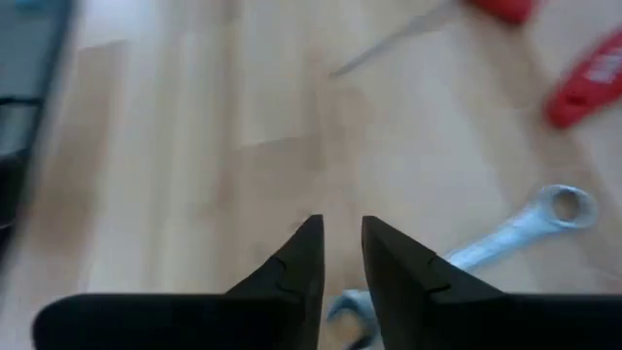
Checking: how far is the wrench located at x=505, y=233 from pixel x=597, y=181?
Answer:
51 millimeters
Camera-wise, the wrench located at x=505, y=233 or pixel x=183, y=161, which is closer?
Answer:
The wrench located at x=505, y=233
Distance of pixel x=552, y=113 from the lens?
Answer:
157 millimeters
